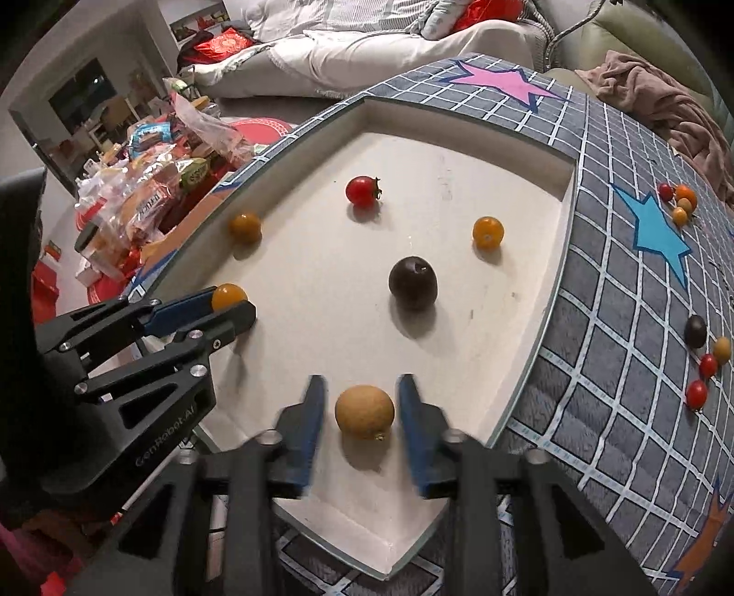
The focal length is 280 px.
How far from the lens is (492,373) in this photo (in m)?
0.131

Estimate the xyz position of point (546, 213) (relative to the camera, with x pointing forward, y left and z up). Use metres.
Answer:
(0.168, -0.140, 0.075)

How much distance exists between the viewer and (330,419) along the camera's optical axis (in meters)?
0.134

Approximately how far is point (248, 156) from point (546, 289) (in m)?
0.652

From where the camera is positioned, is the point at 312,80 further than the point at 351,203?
Yes

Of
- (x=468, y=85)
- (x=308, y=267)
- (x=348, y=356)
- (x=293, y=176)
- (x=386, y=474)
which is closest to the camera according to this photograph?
(x=386, y=474)

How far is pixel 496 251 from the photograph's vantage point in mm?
160

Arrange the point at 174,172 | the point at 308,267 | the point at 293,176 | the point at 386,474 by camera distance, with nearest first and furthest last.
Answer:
the point at 386,474 < the point at 308,267 < the point at 293,176 < the point at 174,172

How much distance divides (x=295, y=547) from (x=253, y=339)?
0.122m

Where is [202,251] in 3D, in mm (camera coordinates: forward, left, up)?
(173, 111, 43)

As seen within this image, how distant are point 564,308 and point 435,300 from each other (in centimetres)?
8.6

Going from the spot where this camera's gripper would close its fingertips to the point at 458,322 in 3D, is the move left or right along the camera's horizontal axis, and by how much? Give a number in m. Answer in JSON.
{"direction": "right", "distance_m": 0.052}

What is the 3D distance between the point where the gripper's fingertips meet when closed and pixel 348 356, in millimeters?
23

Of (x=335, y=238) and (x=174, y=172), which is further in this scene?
(x=174, y=172)

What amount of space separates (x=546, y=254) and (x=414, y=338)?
4.26 inches

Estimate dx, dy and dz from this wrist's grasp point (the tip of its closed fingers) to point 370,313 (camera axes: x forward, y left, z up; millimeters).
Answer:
(26, -4, 36)

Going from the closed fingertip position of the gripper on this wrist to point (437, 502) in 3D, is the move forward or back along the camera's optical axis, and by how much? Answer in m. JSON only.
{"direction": "back", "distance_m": 0.020}

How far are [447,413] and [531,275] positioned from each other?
0.322ft

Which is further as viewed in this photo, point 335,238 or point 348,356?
point 335,238

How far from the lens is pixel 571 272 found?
0.147 metres

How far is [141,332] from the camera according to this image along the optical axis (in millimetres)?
122

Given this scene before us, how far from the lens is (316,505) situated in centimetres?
11.6

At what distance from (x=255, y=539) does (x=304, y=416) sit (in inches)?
2.03

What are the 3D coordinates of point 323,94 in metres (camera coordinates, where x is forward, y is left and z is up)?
(1.110, 0.188, 1.112)

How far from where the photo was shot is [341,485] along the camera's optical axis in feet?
0.393

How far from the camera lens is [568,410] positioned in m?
0.116

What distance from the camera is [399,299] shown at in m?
0.142
